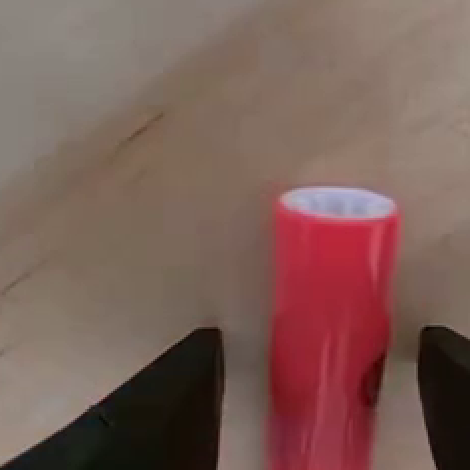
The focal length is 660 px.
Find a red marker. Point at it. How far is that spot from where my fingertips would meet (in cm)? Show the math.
Where the fingertips would meet: at (326, 362), depth ≈ 11.0 cm
Red marker: at (333, 364), depth ≈ 9.6 cm
Ahead = object depth - fingertip depth = 9.6 - 11.0 = -1.4 cm
Right of the fingertips ≈ 0.0 cm
Down from the fingertips ≈ -0.2 cm
Straight-line distance = sqrt(ahead^2 + right^2 + down^2) = sqrt((-1.4)^2 + 0.0^2 + (-0.2)^2) = 1.4 cm
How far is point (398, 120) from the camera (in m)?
0.098
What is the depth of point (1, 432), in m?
0.112
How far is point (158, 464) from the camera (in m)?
0.065
